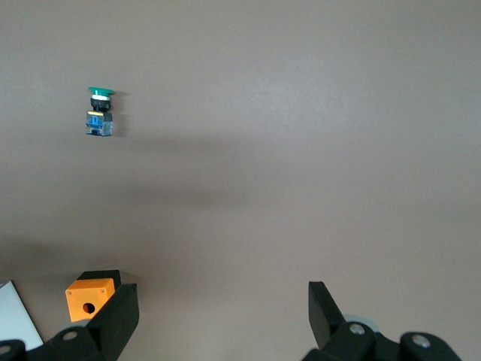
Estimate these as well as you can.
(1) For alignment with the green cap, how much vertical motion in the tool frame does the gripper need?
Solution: Should be 16.9 centimetres up.
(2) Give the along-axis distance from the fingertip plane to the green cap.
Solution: Looks like 33.3 centimetres.
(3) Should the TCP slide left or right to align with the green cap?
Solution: Looks like left.
